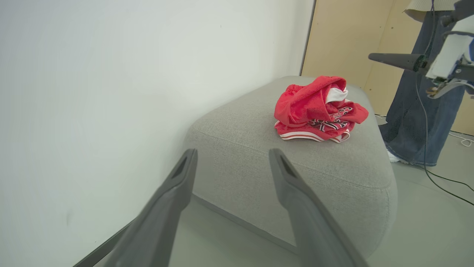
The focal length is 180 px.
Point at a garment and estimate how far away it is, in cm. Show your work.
Pixel: (318, 117)
Endpoints: (275, 106), (367, 111)
Apparent size = √((367 − 275)² + (111 − 106)²) = 92 px
Actual size ≈ 20.8 cm
Depth = focal length × actual size / apparent size = 180 × 20.8 / 92 = 40.7 cm
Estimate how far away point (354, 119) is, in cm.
40.3
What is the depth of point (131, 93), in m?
0.439
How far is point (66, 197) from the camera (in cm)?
37.9
